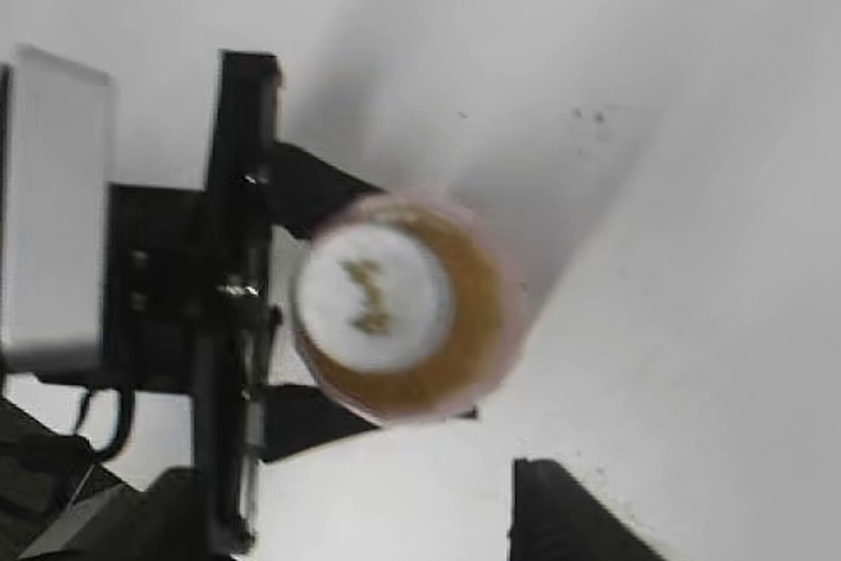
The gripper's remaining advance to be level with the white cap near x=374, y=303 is 5.1 centimeters.
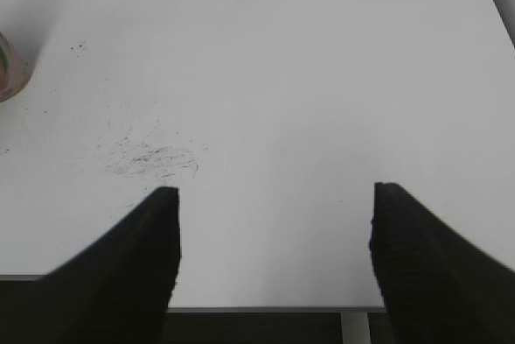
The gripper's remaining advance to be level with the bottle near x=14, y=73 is 32.3 centimeters.
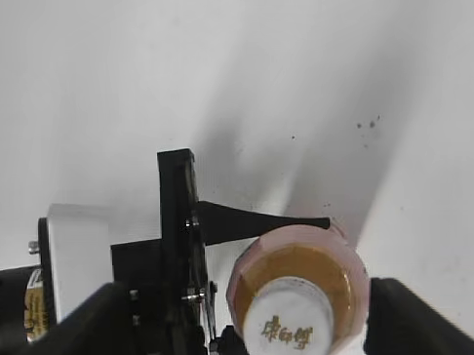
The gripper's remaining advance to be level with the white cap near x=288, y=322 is 2.5 centimeters.
